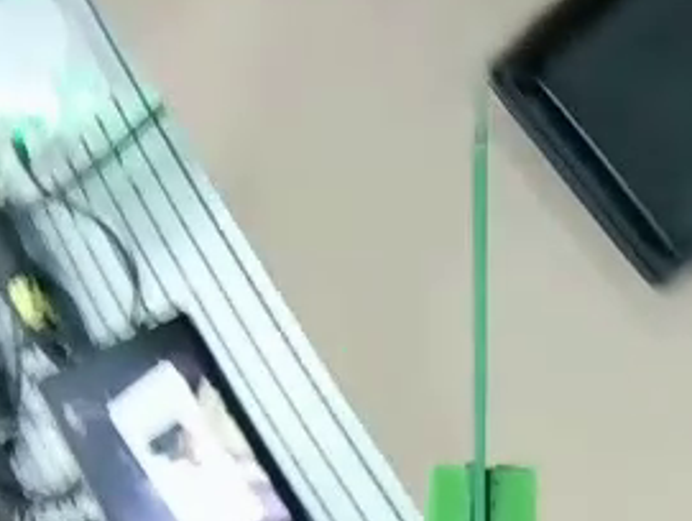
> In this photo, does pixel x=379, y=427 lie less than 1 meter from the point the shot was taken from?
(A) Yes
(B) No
(A) Yes
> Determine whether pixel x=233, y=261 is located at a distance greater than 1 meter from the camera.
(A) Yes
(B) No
(B) No
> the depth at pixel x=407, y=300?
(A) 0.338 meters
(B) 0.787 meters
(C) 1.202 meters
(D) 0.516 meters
(D) 0.516 meters
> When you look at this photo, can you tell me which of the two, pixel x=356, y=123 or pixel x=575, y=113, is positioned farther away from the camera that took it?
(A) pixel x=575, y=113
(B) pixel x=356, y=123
(B) pixel x=356, y=123
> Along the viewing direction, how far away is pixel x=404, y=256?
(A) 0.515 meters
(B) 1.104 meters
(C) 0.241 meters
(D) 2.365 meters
(A) 0.515 meters
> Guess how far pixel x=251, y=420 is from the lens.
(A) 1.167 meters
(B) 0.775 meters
(B) 0.775 meters
